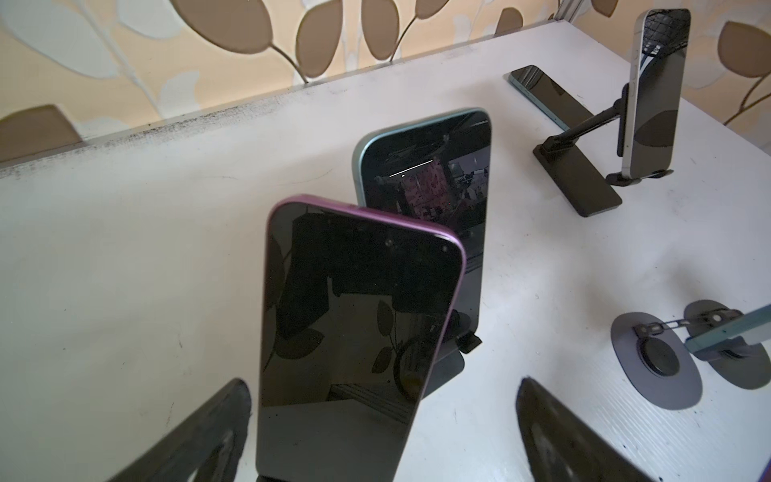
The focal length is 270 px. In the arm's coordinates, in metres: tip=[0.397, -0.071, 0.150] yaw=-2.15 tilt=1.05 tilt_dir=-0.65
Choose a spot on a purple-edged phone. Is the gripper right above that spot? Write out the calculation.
Purple-edged phone: at (354, 317)
Spot straight below the gripper: (379, 396)
Gap right in the image ≈ -0.012 m
Gap up in the image ≈ 0.022 m
Image right, in the arm's axes = (cos(yaw), sin(yaw)) = (cos(-2.15), sin(-2.15)) = (-0.547, -0.837)
Image up, in the arm's axes = (-sin(yaw), cos(yaw)) = (0.837, -0.547)
Move = gap right · image right + gap up · image up = -0.012 · (-0.547, -0.837) + 0.022 · (0.837, -0.547) = (0.025, -0.002) m
Target = tip + move = (0.397, -0.071) + (0.025, -0.002) = (0.422, -0.073) m
Distance to move = √(0.025² + (-0.002)²) = 0.025 m
Lined up (within 0.02 m)? 0.025 ≥ 0.02, so no
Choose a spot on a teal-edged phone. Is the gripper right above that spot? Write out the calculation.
Teal-edged phone: at (425, 187)
Spot straight below the gripper: (379, 396)
Gap right in the image ≈ 0.017 m
Gap up in the image ≈ 0.074 m
Image right, in the arm's axes = (cos(yaw), sin(yaw)) = (cos(-2.15), sin(-2.15)) = (-0.547, -0.837)
Image up, in the arm's axes = (-sin(yaw), cos(yaw)) = (0.837, -0.547)
Move = gap right · image right + gap up · image up = 0.017 · (-0.547, -0.837) + 0.074 · (0.837, -0.547) = (0.053, -0.055) m
Target = tip + move = (0.397, -0.071) + (0.053, -0.055) = (0.450, -0.126) m
Distance to move = √(0.053² + (-0.055)²) = 0.076 m
Lined up (within 0.02 m)? 0.076 ≥ 0.02, so no
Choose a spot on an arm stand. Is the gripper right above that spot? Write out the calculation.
Arm stand: at (578, 180)
Spot straight below the gripper: (379, 396)
Gap right in the image ≈ 0.275 m
Gap up in the image ≈ 0.243 m
Image right, in the arm's axes = (cos(yaw), sin(yaw)) = (cos(-2.15), sin(-2.15)) = (-0.547, -0.837)
Image up, in the arm's axes = (-sin(yaw), cos(yaw)) = (0.837, -0.547)
Move = gap right · image right + gap up · image up = 0.275 · (-0.547, -0.837) + 0.243 · (0.837, -0.547) = (0.053, -0.363) m
Target = tip + move = (0.397, -0.071) + (0.053, -0.363) = (0.450, -0.434) m
Distance to move = √(0.053² + (-0.363)²) = 0.367 m
Lined up (within 0.02 m)? 0.367 ≥ 0.02, so no
